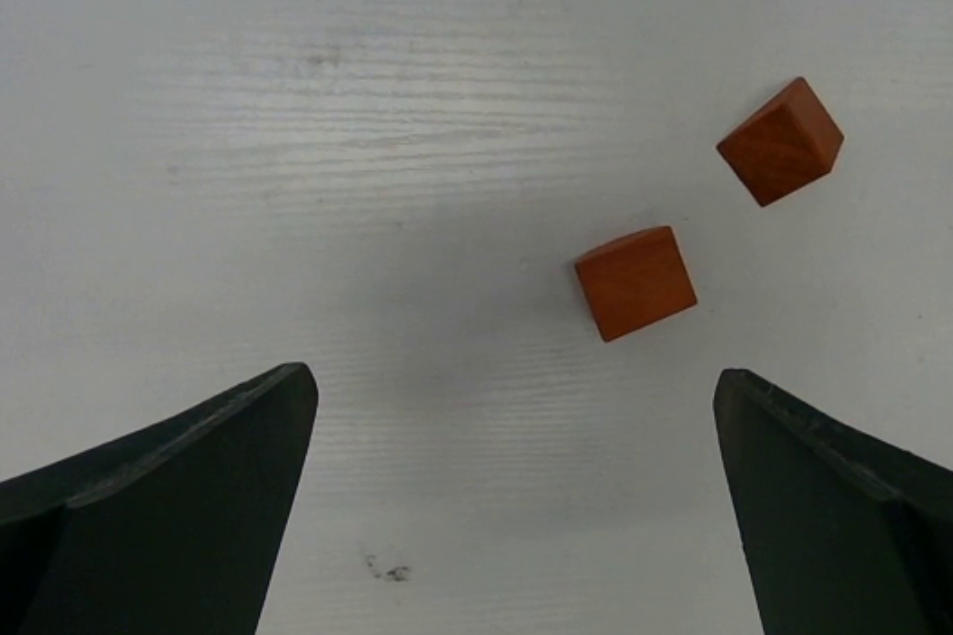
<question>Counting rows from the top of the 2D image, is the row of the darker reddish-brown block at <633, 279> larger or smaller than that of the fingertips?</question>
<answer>Smaller.</answer>
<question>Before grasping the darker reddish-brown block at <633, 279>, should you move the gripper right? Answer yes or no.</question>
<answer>Yes.</answer>
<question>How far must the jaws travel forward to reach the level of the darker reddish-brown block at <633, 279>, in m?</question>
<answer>About 0.076 m.</answer>
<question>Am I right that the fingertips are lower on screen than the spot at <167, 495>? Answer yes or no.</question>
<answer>No.</answer>
